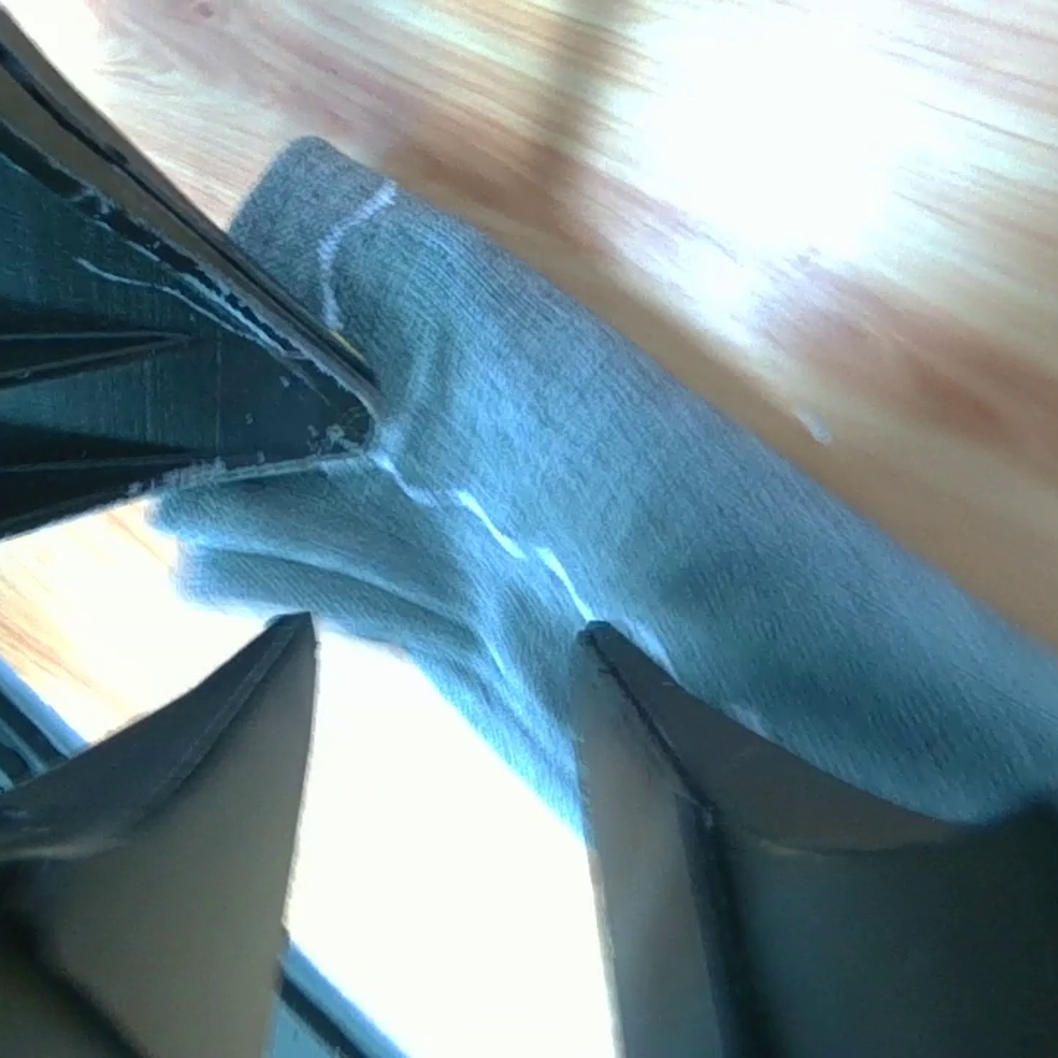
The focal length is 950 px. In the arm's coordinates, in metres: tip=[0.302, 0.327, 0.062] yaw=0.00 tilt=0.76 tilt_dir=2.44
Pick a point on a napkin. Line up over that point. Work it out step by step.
Napkin: at (622, 498)
Spot straight below the gripper: (537, 566)
Gap right in the picture ≈ 0.016 m
Gap up in the picture ≈ 0.016 m
Picture right, in the arm's axes = (cos(yaw), sin(yaw)) = (cos(0.00), sin(0.00)) = (1.000, 0.000)
Picture up, in the arm's axes = (-sin(yaw), cos(yaw)) = (0.000, 1.000)
Move = gap right × picture right + gap up × picture up = 0.016 × (1.000, 0.000) + 0.016 × (0.000, 1.000) = (0.016, 0.016) m
Goal = tip + move = (0.302, 0.327) + (0.016, 0.016) = (0.318, 0.343) m
Distance to move = √(0.016² + 0.016²) = 0.023 m
Lined up before the move (within 0.02 m)? 0.023 ≥ 0.02, so no
